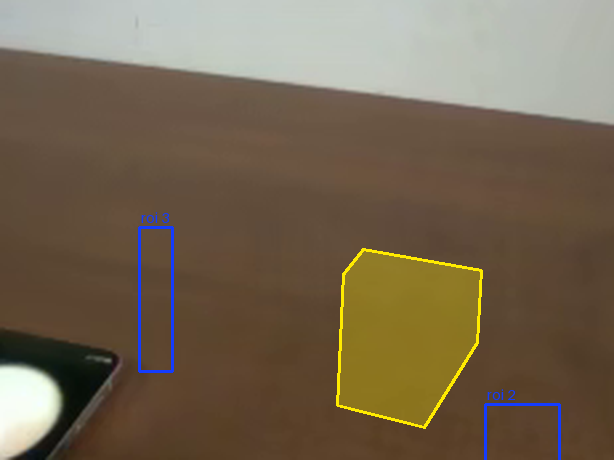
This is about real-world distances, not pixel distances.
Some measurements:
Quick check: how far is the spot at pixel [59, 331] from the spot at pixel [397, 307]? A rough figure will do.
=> 0.16 metres.
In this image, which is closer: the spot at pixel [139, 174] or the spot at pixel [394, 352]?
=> The spot at pixel [394, 352].
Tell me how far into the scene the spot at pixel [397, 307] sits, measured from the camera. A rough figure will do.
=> 0.42 metres.
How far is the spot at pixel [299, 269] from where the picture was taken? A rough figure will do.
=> 0.45 metres.
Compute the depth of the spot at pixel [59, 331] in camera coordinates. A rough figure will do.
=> 0.40 metres.
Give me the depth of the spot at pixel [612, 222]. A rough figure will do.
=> 0.48 metres.
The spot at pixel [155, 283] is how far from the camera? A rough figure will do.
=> 0.43 metres.
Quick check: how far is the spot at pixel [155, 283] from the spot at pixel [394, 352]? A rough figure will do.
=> 0.13 metres.
